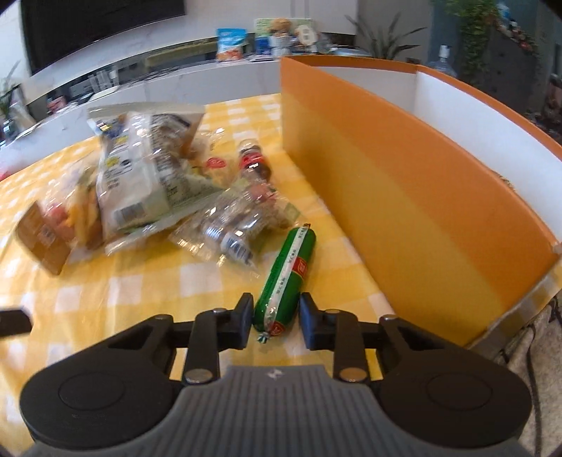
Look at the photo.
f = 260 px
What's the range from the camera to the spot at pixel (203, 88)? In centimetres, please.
About 133.9cm

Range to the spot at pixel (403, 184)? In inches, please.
About 4.8in

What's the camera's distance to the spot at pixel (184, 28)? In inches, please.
About 47.0in

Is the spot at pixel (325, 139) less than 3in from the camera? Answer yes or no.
No

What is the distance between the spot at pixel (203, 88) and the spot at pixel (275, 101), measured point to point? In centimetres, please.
About 118.4cm

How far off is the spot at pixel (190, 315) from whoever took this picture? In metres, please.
About 0.162m

